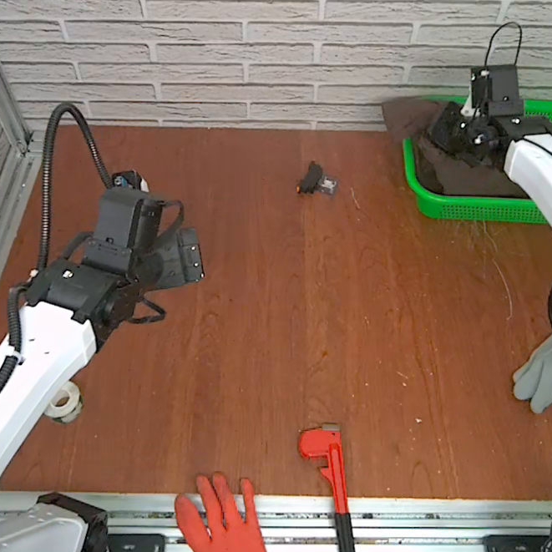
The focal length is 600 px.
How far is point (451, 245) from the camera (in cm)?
108.4
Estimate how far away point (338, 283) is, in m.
1.028
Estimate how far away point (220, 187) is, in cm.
116.0
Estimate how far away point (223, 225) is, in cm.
110.5
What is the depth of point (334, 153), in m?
1.224
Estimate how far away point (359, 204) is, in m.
1.145
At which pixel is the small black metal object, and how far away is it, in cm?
(314, 181), 114.7 cm
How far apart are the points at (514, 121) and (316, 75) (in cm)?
47.9
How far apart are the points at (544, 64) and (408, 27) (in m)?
0.289
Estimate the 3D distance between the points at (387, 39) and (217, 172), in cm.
41.0
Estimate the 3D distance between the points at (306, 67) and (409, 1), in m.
0.225
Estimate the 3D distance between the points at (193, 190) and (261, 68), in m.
0.269
